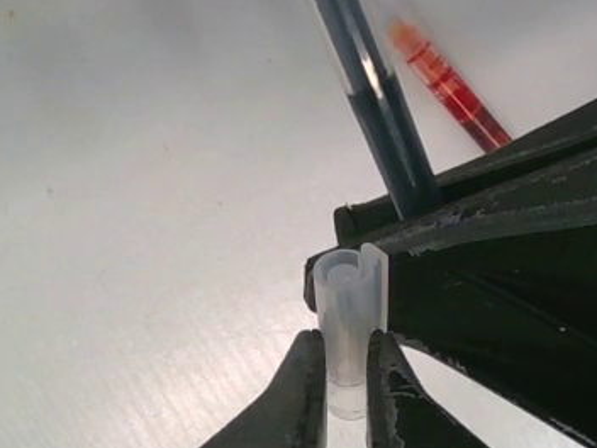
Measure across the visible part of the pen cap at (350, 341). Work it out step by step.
Actual span ~ 3.4 cm
Edge pixels: (350, 250), (350, 418)
Span in pixels = 418 - 250 = 168 px
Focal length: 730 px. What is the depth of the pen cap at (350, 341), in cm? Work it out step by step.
Distance from the camera = focal length * actual span / span in pixels = 730 * 3.4 / 168 = 14.8 cm
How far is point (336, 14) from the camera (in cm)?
11.8
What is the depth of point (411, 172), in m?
0.138
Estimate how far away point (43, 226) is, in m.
0.217
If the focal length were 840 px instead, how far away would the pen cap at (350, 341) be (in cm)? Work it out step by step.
Distance from the camera = focal length * actual span / span in pixels = 840 * 3.4 / 168 = 17.0 cm
